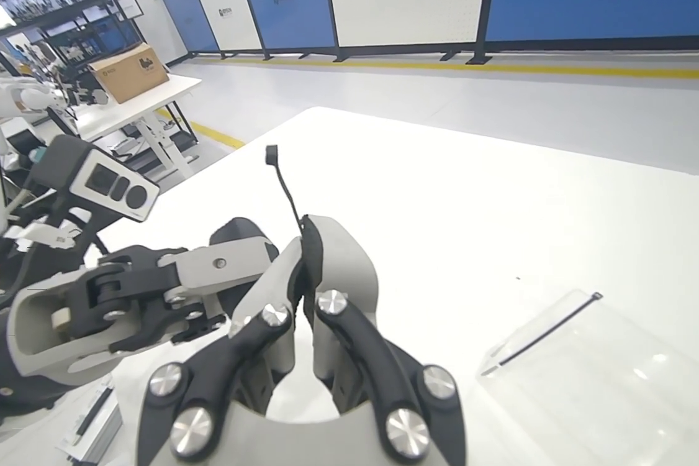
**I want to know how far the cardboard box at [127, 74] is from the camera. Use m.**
That's 1.369 m.

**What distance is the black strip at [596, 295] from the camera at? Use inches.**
I'd estimate 8.7 in.

